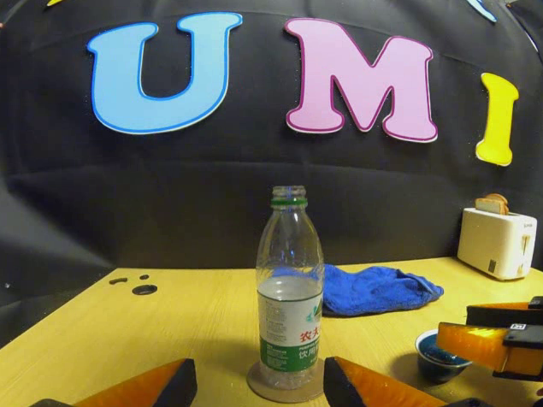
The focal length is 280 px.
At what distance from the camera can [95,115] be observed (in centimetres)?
45.3

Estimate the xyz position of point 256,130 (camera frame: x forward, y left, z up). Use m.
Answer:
(0.501, 0.027, 0.156)

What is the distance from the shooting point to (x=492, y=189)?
0.583 meters

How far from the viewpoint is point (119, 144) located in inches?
18.88

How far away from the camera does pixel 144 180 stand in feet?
1.673

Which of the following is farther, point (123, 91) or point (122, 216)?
point (122, 216)

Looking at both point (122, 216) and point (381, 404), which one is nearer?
point (381, 404)

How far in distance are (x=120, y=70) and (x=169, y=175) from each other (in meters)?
0.279

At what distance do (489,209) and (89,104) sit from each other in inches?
37.13

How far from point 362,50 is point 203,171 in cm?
43.6

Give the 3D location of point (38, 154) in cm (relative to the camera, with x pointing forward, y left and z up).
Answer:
(45.9, 52.8, 15.5)

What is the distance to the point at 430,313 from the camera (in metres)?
0.366

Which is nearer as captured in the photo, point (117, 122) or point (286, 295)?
point (286, 295)

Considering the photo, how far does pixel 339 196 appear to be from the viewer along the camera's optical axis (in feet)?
1.836

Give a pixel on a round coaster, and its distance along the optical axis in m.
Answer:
(257, 386), 0.221 m

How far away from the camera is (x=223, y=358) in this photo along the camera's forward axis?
280mm

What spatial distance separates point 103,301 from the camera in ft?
1.375

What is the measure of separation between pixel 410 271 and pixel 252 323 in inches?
15.64

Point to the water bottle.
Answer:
(290, 292)
